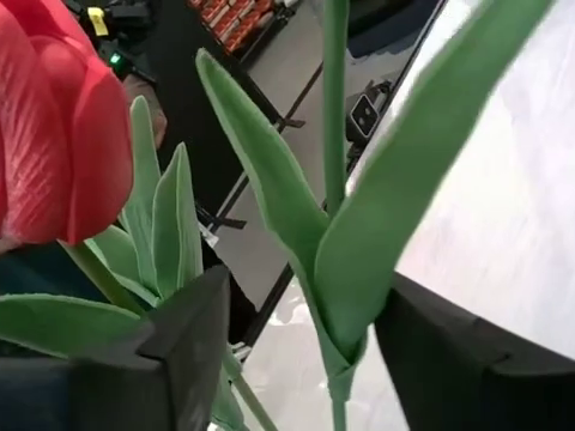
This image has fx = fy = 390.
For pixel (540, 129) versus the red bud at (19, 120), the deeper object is pixel (540, 129).
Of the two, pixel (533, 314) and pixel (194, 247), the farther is pixel (533, 314).
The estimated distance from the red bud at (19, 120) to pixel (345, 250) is 0.061 meters.
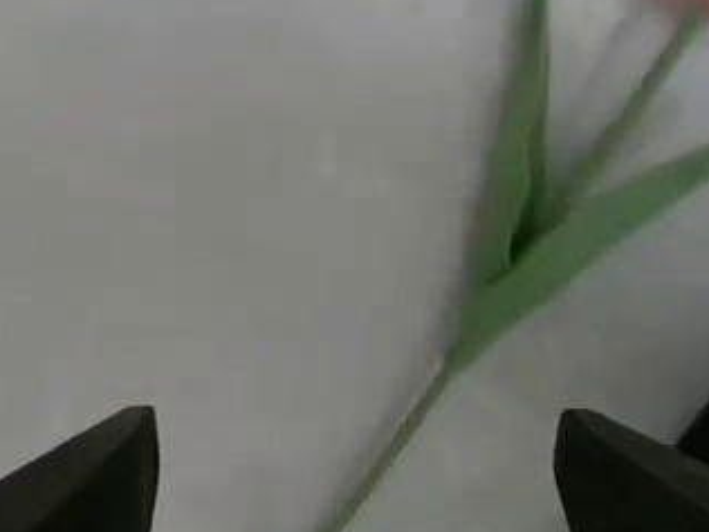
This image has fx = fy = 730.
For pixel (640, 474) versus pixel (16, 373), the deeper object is pixel (16, 373).
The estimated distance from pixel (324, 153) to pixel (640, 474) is 0.136 meters.
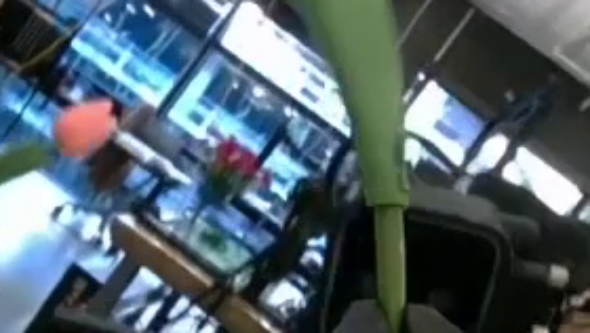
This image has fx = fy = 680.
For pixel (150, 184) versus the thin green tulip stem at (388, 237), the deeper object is pixel (150, 184).
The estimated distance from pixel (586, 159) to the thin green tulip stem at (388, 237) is 5.300 meters.
